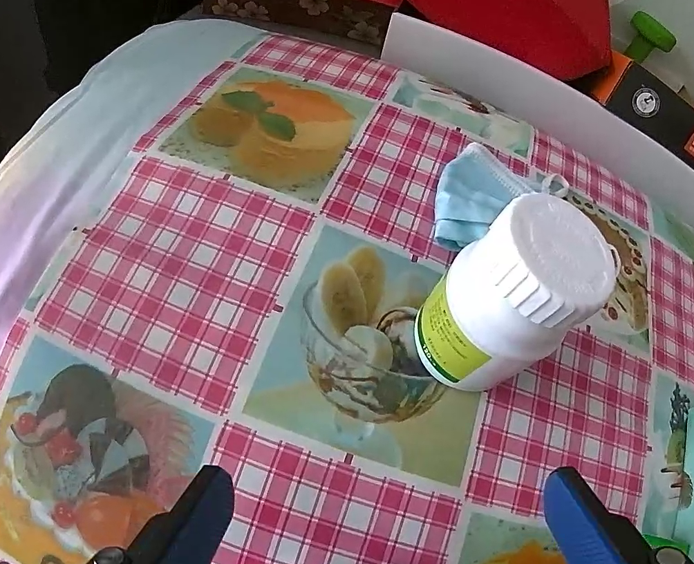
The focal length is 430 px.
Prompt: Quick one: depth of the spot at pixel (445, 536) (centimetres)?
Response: Roughly 17.3 cm from the viewpoint.

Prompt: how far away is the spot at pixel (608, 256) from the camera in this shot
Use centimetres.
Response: 14.0 cm from the camera.

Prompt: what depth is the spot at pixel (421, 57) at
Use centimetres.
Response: The spot at pixel (421, 57) sits about 37.0 cm away.

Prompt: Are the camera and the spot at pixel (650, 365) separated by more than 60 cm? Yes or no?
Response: no

